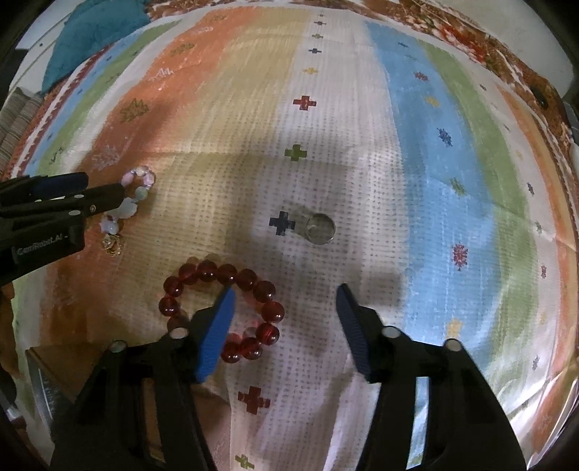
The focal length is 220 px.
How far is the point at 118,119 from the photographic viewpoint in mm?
172

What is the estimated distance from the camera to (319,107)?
0.170 meters

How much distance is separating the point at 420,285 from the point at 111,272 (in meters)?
0.224

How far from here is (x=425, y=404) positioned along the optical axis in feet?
0.340

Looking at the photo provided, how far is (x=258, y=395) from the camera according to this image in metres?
0.109

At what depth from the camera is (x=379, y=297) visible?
5.01 inches

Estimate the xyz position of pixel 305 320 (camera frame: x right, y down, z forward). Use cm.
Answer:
(0.9, 4.9, 12.5)

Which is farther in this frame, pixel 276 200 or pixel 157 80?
pixel 157 80

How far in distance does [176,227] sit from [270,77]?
0.172 m

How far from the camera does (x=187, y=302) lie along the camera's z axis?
0.126 meters

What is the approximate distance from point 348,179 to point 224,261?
10.1 cm

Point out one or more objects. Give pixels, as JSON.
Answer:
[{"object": "red bead bracelet", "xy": [227, 275]}, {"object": "small clear ring", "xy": [321, 226]}]

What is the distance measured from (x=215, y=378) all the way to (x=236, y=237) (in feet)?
0.304

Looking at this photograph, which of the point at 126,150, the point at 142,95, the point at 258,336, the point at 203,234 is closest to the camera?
the point at 258,336

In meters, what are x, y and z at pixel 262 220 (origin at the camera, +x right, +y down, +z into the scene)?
(-0.017, -0.011, 0.142)

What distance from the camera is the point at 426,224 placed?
0.140 m

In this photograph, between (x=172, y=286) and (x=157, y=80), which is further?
(x=157, y=80)

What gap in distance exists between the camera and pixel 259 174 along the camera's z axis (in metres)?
0.151
